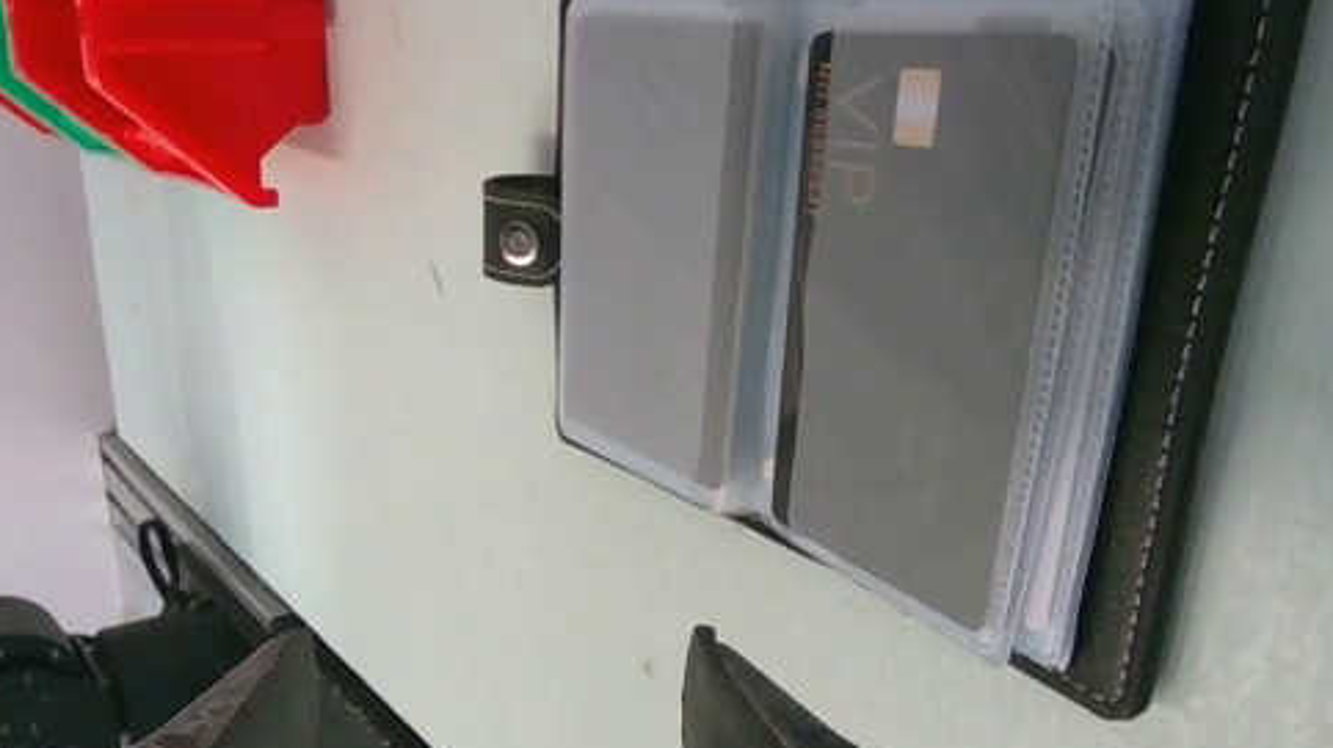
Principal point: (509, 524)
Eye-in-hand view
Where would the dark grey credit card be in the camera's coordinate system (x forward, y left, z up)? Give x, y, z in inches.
[6.8, -2.4, 2.2]
